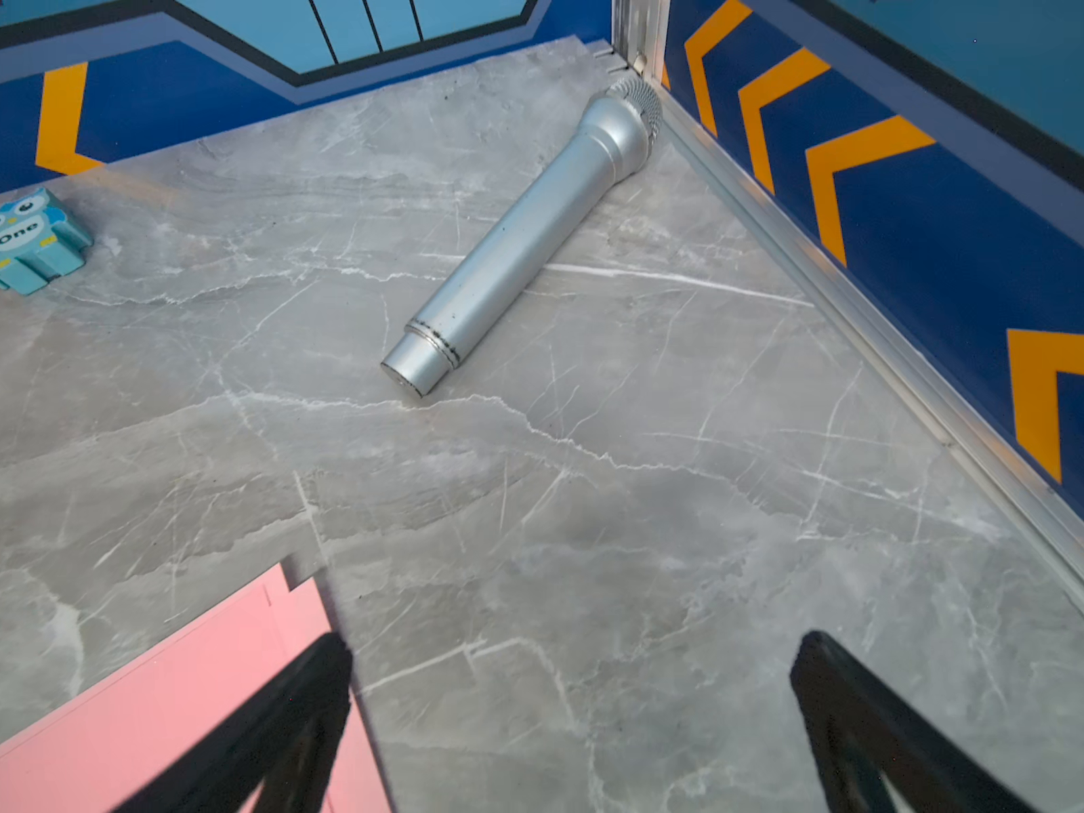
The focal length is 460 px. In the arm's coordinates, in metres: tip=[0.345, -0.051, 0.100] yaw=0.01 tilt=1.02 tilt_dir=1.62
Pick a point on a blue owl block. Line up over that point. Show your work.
Blue owl block: at (42, 258)
Spot straight below the gripper: (587, 676)
Offset right in the picture ≈ -0.336 m
Offset up in the picture ≈ 0.205 m
Picture right, in the arm's axes = (cos(yaw), sin(yaw)) = (cos(0.01), sin(0.01)) = (1.000, 0.010)
Picture up, in the arm's axes = (-sin(yaw), cos(yaw)) = (-0.010, 1.000)
Move = offset right * picture right + offset up * picture up = -0.336 * (1.000, 0.010) + 0.205 * (-0.010, 1.000) = (-0.338, 0.202) m
Target = tip + move = (0.345, -0.051) + (-0.338, 0.202) = (0.007, 0.151) m
Length of the move = sqrt((-0.338)^2 + 0.202^2) = 0.394 m
Already lined up (within 0.02 m)? 0.394 >= 0.02, so no
